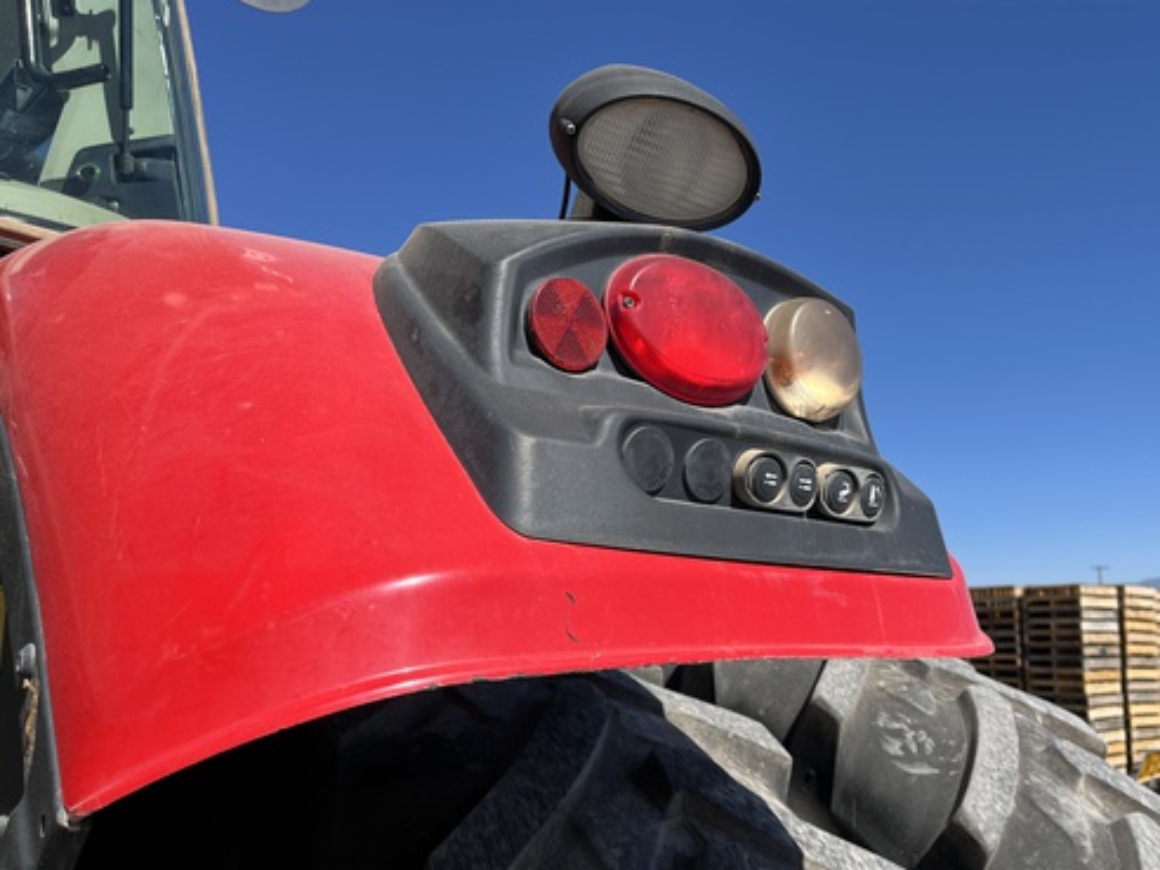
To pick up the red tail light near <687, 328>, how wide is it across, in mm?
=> My estimate is 134 millimeters.
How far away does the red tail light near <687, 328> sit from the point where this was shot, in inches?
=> I'd estimate 53.4 inches.
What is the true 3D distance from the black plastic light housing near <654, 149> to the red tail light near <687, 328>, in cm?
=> Just about 14.8 centimeters.
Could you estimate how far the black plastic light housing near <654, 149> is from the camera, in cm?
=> The black plastic light housing near <654, 149> sits about 139.3 centimeters away.
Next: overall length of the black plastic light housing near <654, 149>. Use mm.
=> Best guess, 171 millimeters.
